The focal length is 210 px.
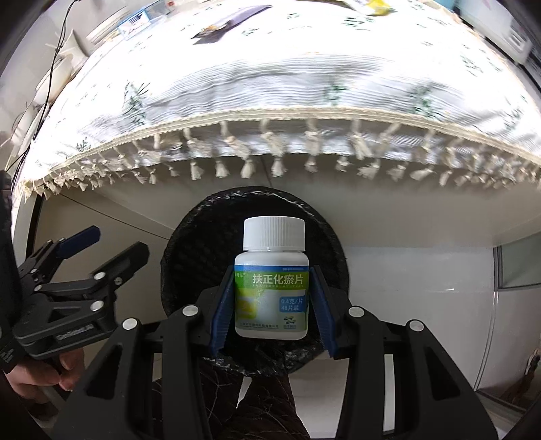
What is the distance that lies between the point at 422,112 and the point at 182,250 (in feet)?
1.163

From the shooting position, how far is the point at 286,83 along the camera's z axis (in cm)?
10.5

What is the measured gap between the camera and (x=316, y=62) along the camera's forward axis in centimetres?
9.0

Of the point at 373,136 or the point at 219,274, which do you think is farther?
the point at 219,274

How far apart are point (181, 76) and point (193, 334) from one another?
143 mm

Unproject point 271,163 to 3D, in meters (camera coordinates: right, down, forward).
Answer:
(-0.004, -0.058, 0.207)

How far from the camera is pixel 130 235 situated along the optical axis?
1.649ft

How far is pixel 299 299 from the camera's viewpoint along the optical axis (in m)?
0.101

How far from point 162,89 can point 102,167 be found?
0.512 feet

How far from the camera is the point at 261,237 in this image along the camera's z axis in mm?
111

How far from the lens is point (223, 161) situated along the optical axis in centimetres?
20.1

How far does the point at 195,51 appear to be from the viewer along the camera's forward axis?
10.1 centimetres

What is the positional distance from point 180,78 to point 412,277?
975mm

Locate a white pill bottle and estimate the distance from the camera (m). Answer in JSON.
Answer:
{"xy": [272, 291], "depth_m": 0.101}

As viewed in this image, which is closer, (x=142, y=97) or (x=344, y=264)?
(x=142, y=97)

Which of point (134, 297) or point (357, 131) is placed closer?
point (357, 131)

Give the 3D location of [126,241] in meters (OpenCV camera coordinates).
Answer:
(-0.430, 0.059, 0.487)

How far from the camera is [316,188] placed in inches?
11.55
